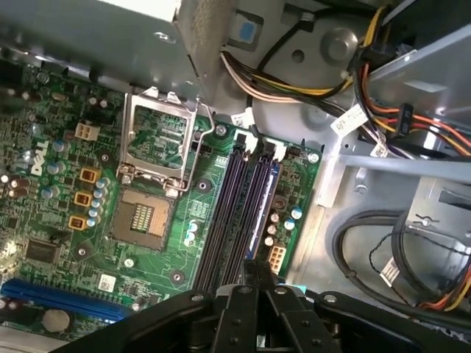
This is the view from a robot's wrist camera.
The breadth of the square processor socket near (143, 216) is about 4.1 cm.
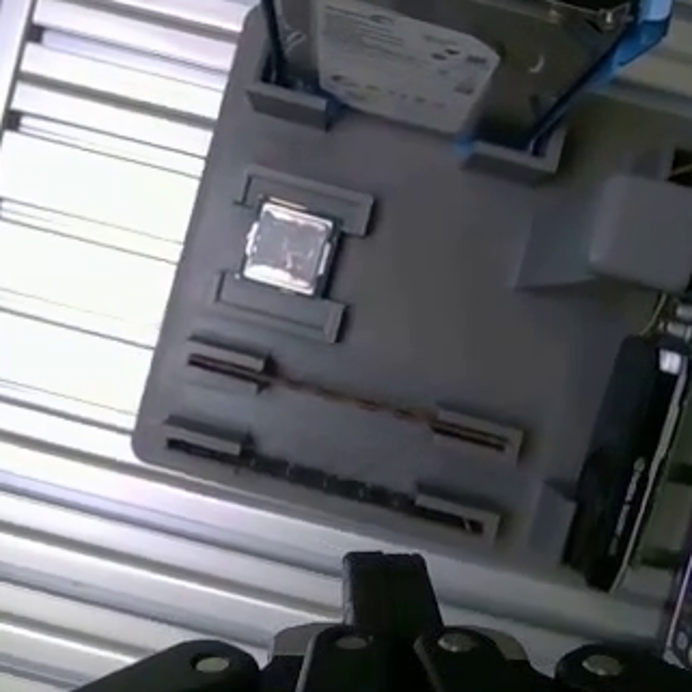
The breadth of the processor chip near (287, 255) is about 3.6 cm.
